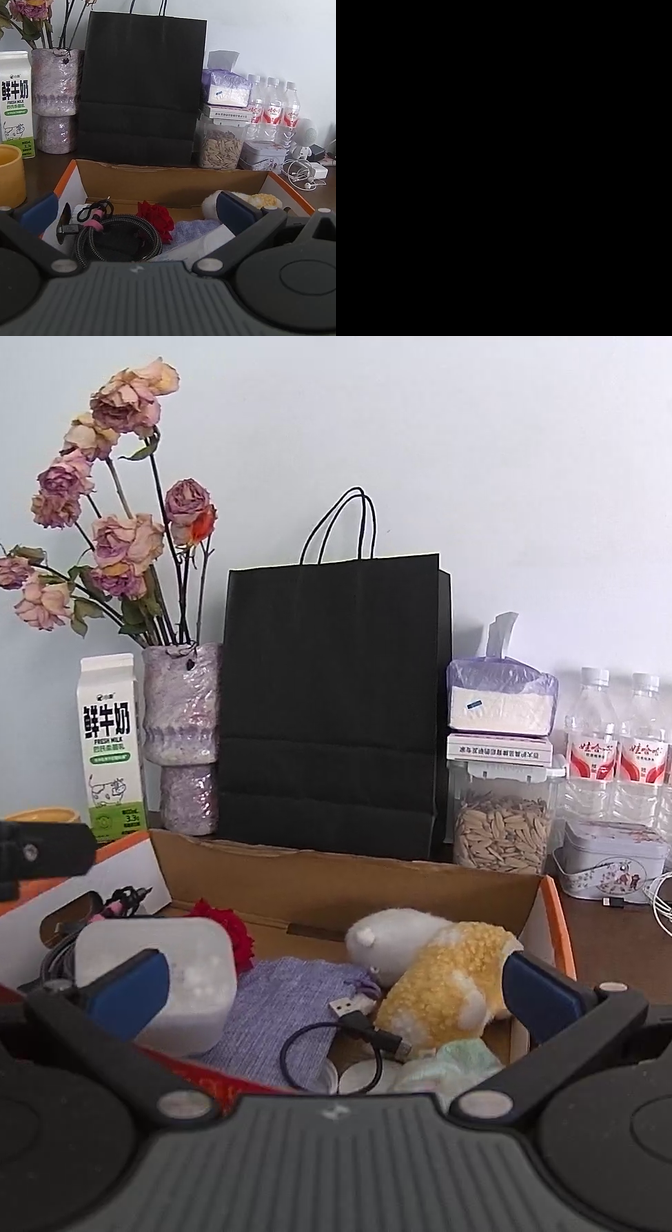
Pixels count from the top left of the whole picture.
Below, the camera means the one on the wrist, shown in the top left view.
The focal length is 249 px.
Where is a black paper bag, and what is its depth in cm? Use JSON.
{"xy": [142, 90], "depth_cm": 51.4}
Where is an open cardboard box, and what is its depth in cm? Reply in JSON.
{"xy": [172, 179], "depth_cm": 37.5}
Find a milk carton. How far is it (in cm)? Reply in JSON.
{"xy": [16, 104], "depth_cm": 46.8}
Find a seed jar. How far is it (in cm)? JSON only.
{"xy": [220, 143], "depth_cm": 52.8}
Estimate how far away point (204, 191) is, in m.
0.382
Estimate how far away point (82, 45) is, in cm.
56.9
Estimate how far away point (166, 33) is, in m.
0.485
